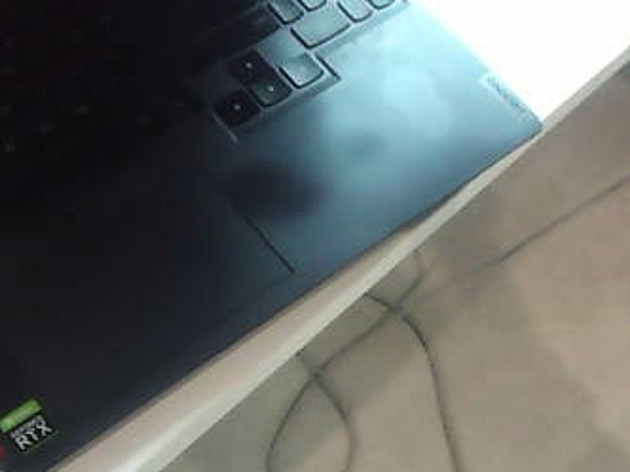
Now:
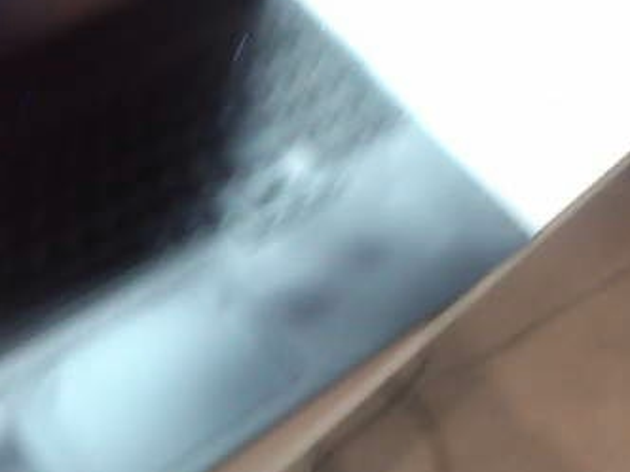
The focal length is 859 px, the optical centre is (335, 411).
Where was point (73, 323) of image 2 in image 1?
[48, 215]
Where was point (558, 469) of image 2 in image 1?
[556, 380]
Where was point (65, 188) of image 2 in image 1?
[36, 70]
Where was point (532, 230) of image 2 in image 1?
[535, 117]
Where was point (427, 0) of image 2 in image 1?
out of view
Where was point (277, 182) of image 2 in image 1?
[264, 66]
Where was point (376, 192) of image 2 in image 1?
[370, 75]
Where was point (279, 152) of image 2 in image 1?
[266, 31]
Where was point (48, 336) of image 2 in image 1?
[22, 229]
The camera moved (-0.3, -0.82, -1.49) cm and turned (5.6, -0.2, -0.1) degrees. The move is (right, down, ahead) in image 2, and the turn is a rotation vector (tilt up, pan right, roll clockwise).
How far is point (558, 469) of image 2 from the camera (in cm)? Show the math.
In image 1: (556, 380)
Lens distortion: small
Corrected for the turn = (556, 380) rotated by (-5.6, 0.2, 0.1) degrees = (559, 464)
Disparity in y = 464 - 469 = -5 px, too small to triangulate
Depth ≈ 127.3 cm
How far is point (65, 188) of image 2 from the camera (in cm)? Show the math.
In image 1: (36, 70)
Lens distortion: small
Corrected for the turn = (36, 70) rotated by (-5.6, 0.2, 0.1) degrees = (50, 164)
Disparity in y = 164 - 188 = -24 px
Pixels from centre = 164 - 411 = -247 px
Depth = (focal length · move down - pixels from centre · move ahead) / disparity = (859 · (-0.82) - (-247) · (-1.49)) / (-24) = (-704.38 - 368.03) / (-24) = -1072.41 / (-24) = 44.7 cm
